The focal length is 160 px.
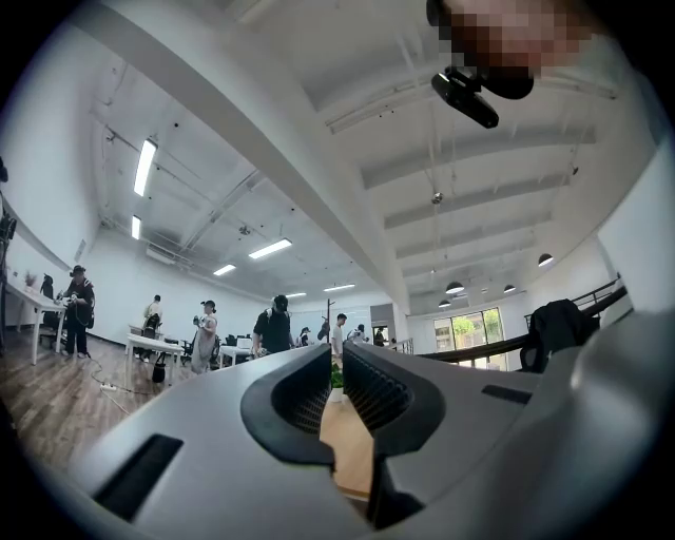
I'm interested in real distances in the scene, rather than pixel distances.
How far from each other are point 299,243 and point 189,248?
331.5cm

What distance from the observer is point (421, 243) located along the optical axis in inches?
170.28

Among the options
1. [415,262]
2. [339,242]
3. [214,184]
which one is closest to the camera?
[339,242]

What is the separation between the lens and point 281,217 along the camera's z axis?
126.07 inches

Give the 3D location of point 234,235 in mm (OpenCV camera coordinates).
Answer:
(-2608, -839, 3585)

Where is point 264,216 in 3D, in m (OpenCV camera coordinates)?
(-1.559, -1.107, 3.117)

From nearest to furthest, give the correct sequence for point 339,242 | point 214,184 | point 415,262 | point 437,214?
point 339,242 < point 214,184 < point 437,214 < point 415,262

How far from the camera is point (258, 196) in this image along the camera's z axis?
2.612 m

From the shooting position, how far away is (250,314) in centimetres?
569.5

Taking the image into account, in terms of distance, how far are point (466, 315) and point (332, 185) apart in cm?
711.6

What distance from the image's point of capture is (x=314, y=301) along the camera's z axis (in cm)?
652.4

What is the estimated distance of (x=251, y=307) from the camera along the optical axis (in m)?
5.788

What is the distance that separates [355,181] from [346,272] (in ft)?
13.290

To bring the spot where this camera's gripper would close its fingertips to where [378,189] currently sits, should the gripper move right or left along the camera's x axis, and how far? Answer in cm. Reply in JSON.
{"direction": "right", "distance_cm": 74.8}

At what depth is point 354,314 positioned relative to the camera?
18.982 feet

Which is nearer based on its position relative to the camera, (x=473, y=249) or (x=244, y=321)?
(x=473, y=249)

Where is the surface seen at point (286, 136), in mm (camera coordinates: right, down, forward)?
(-326, -843, 815)

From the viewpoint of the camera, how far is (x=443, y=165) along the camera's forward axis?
6.364 ft

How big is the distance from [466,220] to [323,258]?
165.12 inches

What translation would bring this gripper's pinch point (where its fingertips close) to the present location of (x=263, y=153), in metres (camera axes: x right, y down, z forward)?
(-0.434, -0.714, 0.634)

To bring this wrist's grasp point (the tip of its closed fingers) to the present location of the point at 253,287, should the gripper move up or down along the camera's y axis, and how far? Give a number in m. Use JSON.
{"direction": "down", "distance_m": 0.680}

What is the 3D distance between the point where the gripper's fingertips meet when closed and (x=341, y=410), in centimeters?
86.3

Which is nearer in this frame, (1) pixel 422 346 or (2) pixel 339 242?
(2) pixel 339 242

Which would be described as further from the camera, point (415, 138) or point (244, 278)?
point (244, 278)

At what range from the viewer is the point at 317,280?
263.01 inches

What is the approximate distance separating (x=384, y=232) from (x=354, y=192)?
6.187 feet

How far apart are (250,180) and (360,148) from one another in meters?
1.747
